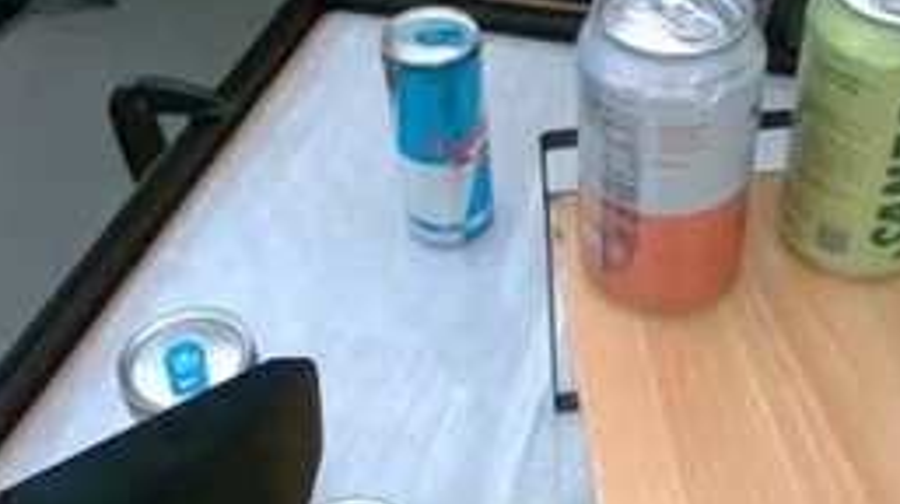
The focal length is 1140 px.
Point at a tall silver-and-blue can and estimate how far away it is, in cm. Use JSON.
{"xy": [432, 40], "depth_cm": 59.8}
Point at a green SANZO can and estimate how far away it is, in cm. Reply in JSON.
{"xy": [898, 33], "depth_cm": 38.1}
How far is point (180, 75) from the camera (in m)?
2.167
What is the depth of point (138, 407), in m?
0.430
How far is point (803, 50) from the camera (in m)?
0.410
